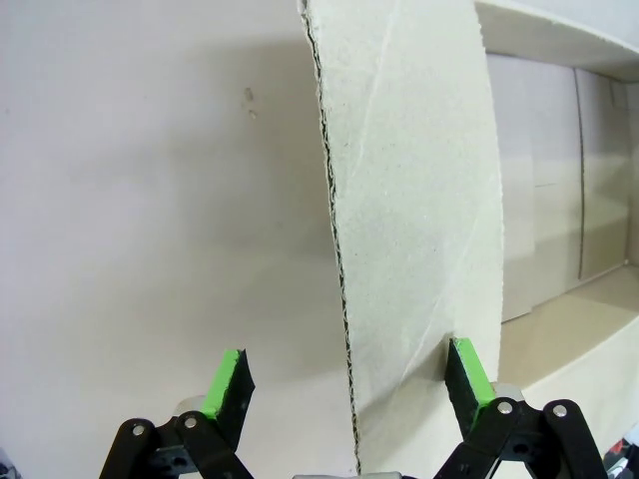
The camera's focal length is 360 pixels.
Estimate the distance that separates the spot at pixel (515, 98) and the spot at pixel (67, 47). Answer in centimetres. -> 37.0 cm.
Say the depth of the spot at pixel (96, 386). Answer in centimetres. -> 23.9 cm.
Camera distance of the spot at pixel (67, 47)? Answer in centimetres. -> 18.8 cm.
camera distance: the spot at pixel (515, 98) less than the spot at pixel (236, 160)? Answer yes or no. -> No.
What's the length of the vector from the spot at pixel (54, 353) to the spot at pixel (236, 160)? Answer in centimetres. -> 21.3 cm.
